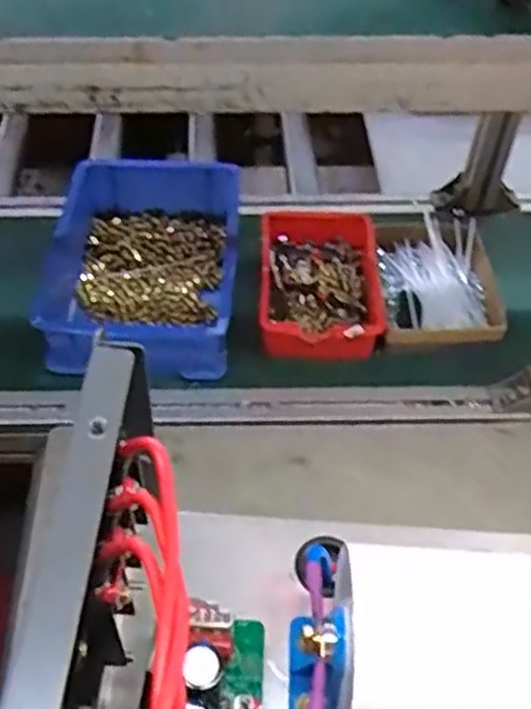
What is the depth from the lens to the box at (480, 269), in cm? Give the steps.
Edges: (387, 324), (507, 324)
True size across the line of sight ≈ 14.4 cm
Apparent size = 507 − 387 = 120 px
Focal length ≈ 770 px
Distance = focal length × true size ÷ apparent size = 770 × 14.4 ÷ 120 = 92.4 cm
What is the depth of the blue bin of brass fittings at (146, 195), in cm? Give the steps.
Edges: (153, 160), (154, 375)
True size across the line of sight ≈ 25.9 cm
Apparent size = √((154 − 153)² + (375 − 160)²) = 215 px
Distance = focal length × true size ÷ apparent size = 770 × 25.9 ÷ 215 = 92.8 cm
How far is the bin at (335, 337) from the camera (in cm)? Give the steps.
Edges: (323, 210), (323, 360)
True size across the line of sight ≈ 17.9 cm
Apparent size = 360 − 210 = 150 px
Distance = focal length × true size ÷ apparent size = 770 × 17.9 ÷ 150 = 91.9 cm
